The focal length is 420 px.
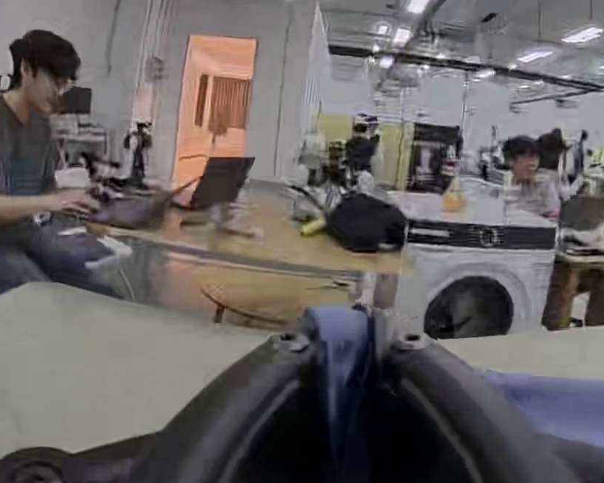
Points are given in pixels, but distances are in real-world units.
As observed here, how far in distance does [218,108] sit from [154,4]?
1.894 meters

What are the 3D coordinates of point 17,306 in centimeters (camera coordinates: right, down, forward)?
(-73.2, 21.2, 94.6)

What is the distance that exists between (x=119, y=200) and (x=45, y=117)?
1.456ft

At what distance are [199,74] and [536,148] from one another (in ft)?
17.268

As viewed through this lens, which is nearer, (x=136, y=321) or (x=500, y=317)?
(x=136, y=321)

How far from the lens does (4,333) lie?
31.97 inches

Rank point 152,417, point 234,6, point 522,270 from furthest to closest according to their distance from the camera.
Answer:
point 234,6 → point 522,270 → point 152,417

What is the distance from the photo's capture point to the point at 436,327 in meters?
1.539

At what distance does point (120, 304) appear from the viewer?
1.133 m

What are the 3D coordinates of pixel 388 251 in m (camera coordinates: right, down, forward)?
(0.282, 0.037, 1.365)

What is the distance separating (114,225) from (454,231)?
1091 millimetres

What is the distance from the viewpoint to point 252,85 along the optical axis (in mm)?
6030

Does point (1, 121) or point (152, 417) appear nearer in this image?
point (152, 417)

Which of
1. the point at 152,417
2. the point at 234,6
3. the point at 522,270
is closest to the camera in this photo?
the point at 152,417

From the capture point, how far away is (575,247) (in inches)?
54.68

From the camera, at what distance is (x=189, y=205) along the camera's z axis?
4.838ft

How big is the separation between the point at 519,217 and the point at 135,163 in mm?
3133

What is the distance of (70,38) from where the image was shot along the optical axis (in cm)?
460.4

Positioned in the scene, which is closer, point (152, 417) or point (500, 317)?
point (152, 417)

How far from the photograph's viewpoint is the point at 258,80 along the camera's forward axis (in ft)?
19.654

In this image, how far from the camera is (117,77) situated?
5399 mm

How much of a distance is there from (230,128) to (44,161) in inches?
202.46

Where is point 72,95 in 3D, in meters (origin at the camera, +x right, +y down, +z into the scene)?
(-2.950, -1.659, 4.577)
